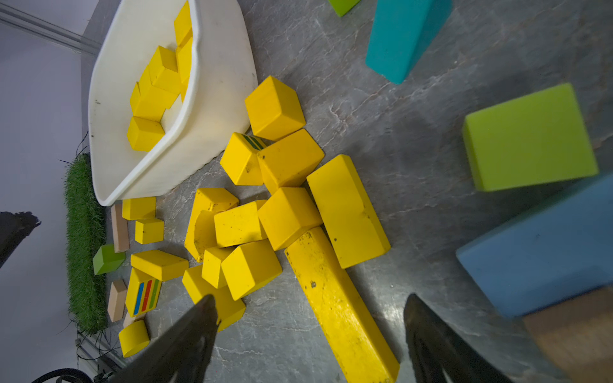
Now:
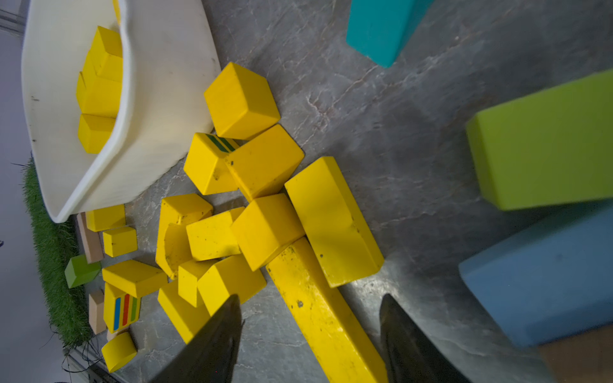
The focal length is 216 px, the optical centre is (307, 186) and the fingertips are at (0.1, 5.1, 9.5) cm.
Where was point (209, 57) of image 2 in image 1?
[250, 72]
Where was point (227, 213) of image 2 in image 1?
[253, 203]
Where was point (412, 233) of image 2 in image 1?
[416, 223]
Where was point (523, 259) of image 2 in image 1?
[508, 238]
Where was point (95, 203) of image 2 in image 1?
[138, 191]
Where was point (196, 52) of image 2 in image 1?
[241, 67]
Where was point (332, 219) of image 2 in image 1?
[346, 206]
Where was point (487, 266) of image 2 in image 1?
[478, 246]
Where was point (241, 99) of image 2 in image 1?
[276, 104]
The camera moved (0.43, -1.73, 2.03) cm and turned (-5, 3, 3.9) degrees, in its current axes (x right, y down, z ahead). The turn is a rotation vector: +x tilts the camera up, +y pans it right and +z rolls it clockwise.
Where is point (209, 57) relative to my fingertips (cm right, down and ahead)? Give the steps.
Same point in image 1: (250, 72)
Lens distortion: small
Corrected for the turn = (250, 72) rotated by (5, -3, -3.9) degrees = (226, 49)
Parallax in x = 226 − 209 = 17 px
Pixels from centre = 226 − 307 = -81 px
Depth = (focal length × move right − pixels from centre × move ahead) / parallax = (216 × 0.43 − (-81) × 2.03) / 17 = (92.88 − (-164.43)) / 17 = 257.31 / 17 = 15.1 cm
Right of the camera ≈ -6.9 cm
Down from the camera ≈ -8.4 cm
Offset = (right, down, depth) − fingertips = (-6.9, -8.4, 15.1) − (0.1, 5.1, 9.5) = (-7.0, -13.5, 5.6) cm
Would closing now pinch that exact spot? no
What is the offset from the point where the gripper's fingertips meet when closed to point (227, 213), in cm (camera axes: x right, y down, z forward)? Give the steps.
Same point in image 1: (253, 203)
Lens distortion: small
Corrected for the turn = (253, 203) rotated by (5, -3, -3.9) degrees = (242, 188)
Parallax in y = 188 − 213 = -25 px
Pixels from centre = 188 − 186 = 2 px
Depth = (focal length × move down − pixels from centre × move ahead) / parallax = (216 × (-1.73) − 2 × 2.03) / (-25) = (-373.68 − 4.06) / (-25) = -377.74 / (-25) = 15.1 cm
Right of the camera ≈ -5.6 cm
Down from the camera ≈ 1.7 cm
Offset = (right, down, depth) − fingertips = (-5.6, 1.7, 15.1) − (0.1, 5.1, 9.5) = (-5.7, -3.4, 5.6) cm
Would closing now pinch that exact spot? no
